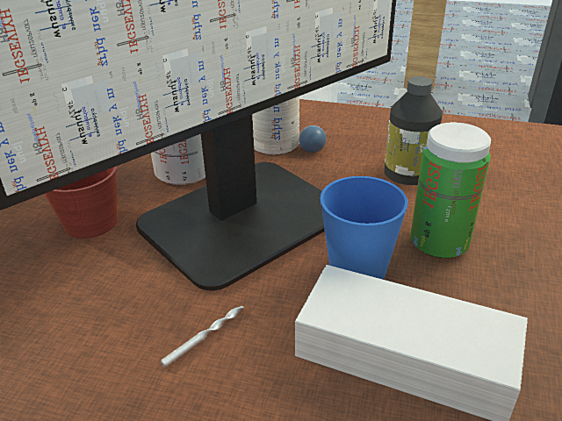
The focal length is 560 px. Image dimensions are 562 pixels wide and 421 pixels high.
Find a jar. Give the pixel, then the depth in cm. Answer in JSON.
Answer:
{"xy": [450, 189], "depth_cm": 56.7}

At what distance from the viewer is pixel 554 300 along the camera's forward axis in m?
0.569

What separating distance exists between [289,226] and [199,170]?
0.538ft

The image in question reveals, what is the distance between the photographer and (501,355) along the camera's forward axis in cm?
45.4

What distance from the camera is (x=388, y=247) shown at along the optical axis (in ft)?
1.825

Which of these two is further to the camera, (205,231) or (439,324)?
(205,231)

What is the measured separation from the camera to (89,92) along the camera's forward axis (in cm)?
48.0

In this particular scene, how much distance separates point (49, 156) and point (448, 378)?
0.383 metres

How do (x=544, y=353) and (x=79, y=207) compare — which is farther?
(x=79, y=207)

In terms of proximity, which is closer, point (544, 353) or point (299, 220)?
point (544, 353)

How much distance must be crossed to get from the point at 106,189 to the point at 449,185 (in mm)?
376

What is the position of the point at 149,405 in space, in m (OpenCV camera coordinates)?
(-0.112, 0.167, 0.477)

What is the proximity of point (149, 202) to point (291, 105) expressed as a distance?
0.769ft

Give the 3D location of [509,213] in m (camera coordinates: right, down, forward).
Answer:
(0.283, 0.004, 0.692)

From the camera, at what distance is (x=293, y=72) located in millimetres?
630

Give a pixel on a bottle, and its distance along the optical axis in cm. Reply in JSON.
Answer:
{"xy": [410, 131], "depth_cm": 70.3}

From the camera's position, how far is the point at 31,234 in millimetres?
674

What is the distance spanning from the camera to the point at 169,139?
1.831 ft

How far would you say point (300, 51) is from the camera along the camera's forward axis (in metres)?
0.623

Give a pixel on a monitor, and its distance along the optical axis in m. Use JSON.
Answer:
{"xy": [172, 90], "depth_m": 0.535}
